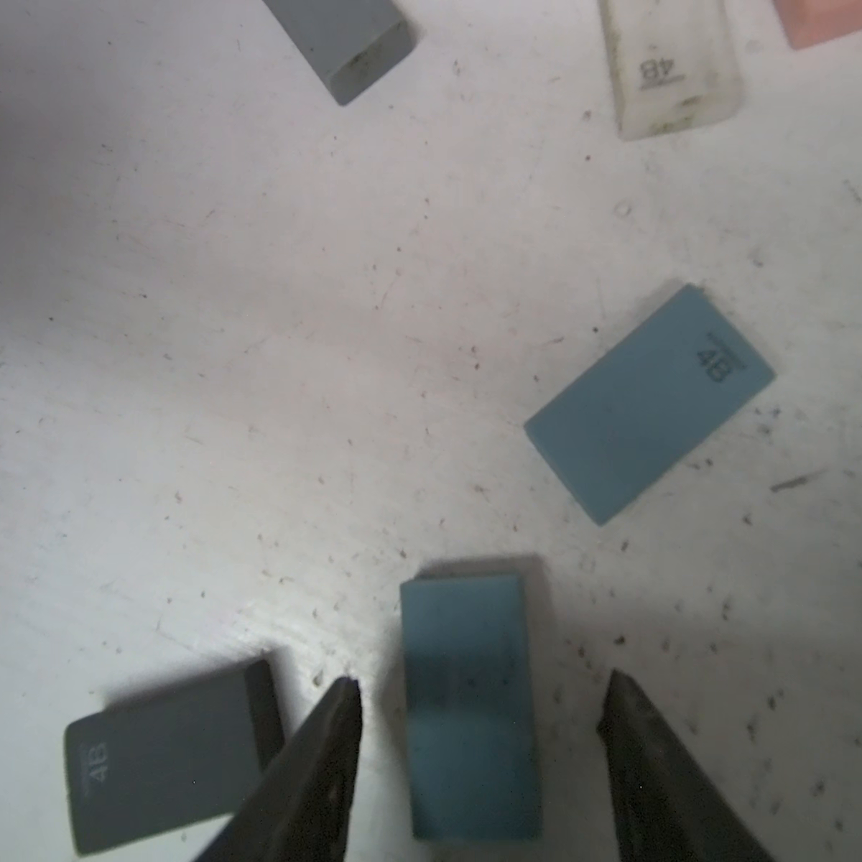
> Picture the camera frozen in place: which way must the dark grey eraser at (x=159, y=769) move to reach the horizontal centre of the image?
right
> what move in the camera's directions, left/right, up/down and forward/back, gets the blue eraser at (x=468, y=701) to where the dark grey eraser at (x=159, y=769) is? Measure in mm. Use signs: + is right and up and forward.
[-64, -16, 6]
